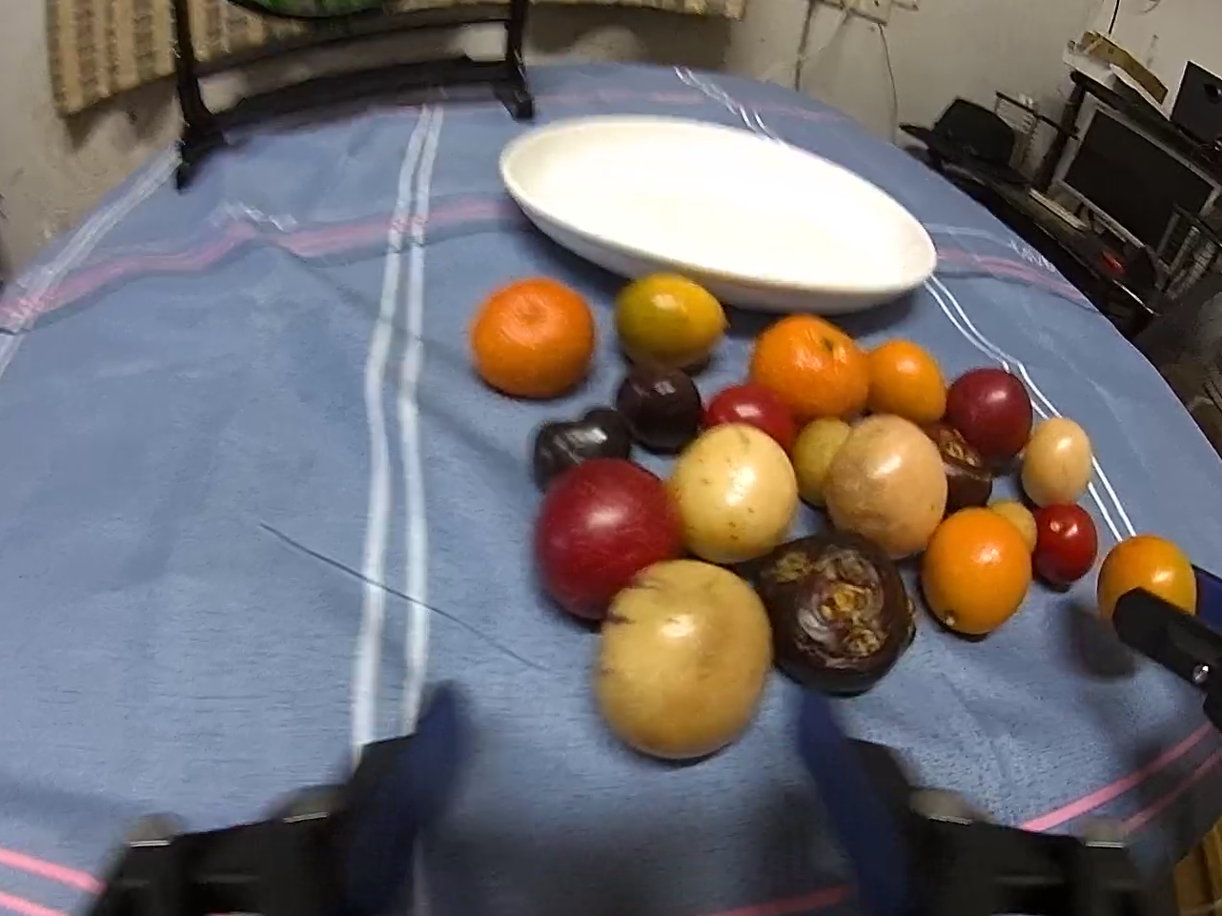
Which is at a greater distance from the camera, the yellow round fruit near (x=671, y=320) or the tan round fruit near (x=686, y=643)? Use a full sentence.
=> Of the yellow round fruit near (x=671, y=320) and the tan round fruit near (x=686, y=643), the more remote from the camera is the yellow round fruit.
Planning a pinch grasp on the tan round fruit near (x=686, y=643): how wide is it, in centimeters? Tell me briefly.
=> The tan round fruit near (x=686, y=643) has a width of 4cm.
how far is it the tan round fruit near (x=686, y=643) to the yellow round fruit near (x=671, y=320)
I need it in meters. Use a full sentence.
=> Measured point to point, the tan round fruit near (x=686, y=643) and the yellow round fruit near (x=671, y=320) are 0.13m apart.
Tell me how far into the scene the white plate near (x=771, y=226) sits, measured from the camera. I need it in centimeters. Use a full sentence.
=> From the viewpoint of this photo, the white plate near (x=771, y=226) is 32cm away.
